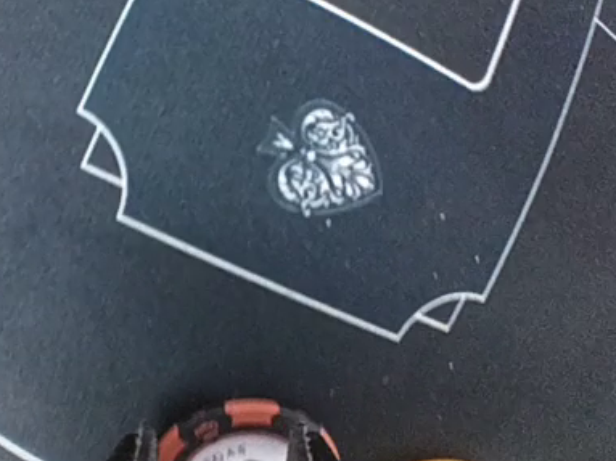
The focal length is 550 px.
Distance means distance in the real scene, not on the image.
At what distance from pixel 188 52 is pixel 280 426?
7.2cm

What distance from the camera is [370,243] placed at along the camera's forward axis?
0.336ft

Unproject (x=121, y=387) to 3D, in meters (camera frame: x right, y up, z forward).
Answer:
(-0.035, -0.031, 0.098)

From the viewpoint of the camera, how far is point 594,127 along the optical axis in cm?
10.9

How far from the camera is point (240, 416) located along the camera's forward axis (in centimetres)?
10.1

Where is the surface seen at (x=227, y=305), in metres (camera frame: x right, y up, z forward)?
(-0.014, -0.014, 0.099)

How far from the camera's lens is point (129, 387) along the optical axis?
3.87 inches

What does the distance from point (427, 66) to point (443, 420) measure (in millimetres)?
73

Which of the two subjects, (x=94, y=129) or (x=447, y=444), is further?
(x=447, y=444)

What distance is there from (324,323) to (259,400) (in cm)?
2.0

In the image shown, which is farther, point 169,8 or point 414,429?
point 414,429

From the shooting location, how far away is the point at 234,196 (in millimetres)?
95

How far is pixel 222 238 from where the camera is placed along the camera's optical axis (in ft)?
0.316

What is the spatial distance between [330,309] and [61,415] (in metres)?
0.056

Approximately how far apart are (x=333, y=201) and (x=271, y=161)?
14mm

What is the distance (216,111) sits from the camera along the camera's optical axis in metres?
0.092

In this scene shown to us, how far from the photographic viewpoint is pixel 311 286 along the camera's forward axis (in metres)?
0.102

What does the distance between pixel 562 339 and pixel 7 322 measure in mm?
117

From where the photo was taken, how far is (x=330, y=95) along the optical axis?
9.6 centimetres

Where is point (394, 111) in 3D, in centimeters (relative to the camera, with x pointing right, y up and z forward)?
(1.6, 2.1, 9.9)
